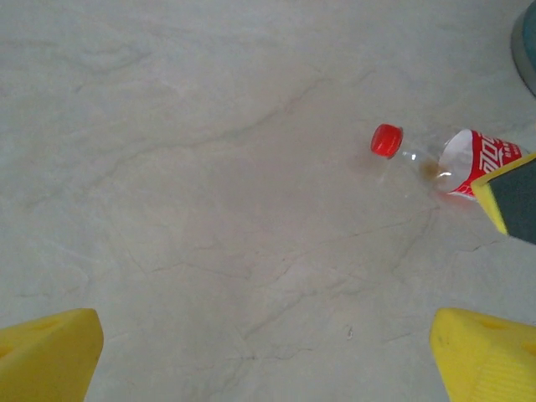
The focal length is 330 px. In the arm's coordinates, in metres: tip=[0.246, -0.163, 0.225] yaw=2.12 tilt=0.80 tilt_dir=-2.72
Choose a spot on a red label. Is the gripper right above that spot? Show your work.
Red label: at (492, 152)
Going straight down, the gripper lands at: (233, 321)
Offset right in the image ≈ 0.228 m
Offset up in the image ≈ 0.141 m
Image right, in the arm's axes = (cos(yaw), sin(yaw)) = (cos(2.12), sin(2.12)) = (-0.522, 0.853)
Image up, in the arm's axes = (-sin(yaw), cos(yaw)) = (-0.853, -0.522)
Move = offset right · image right + offset up · image up = 0.228 · (-0.522, 0.853) + 0.141 · (-0.853, -0.522) = (-0.239, 0.121) m
Goal = tip + move = (0.246, -0.163) + (-0.239, 0.121) = (0.007, -0.042) m
Distance to move = √((-0.239)² + 0.121²) = 0.268 m
Lined up (within 0.02 m)? 0.268 ≥ 0.02, so no
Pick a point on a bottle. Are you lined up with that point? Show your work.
Bottle: at (447, 158)
Going straight down, the gripper lands at: (233, 321)
Offset right in the image ≈ 0.221 m
Offset up in the image ≈ 0.159 m
Image right, in the arm's axes = (cos(yaw), sin(yaw)) = (cos(2.12), sin(2.12)) = (-0.522, 0.853)
Image up, in the arm's axes = (-sin(yaw), cos(yaw)) = (-0.853, -0.522)
Move = offset right · image right + offset up · image up = 0.221 · (-0.522, 0.853) + 0.159 · (-0.853, -0.522) = (-0.251, 0.106) m
Goal = tip + move = (0.246, -0.163) + (-0.251, 0.106) = (-0.005, -0.057) m
Distance to move = √((-0.251)² + 0.106²) = 0.272 m
Lined up (within 0.02 m)? 0.272 ≥ 0.02, so no
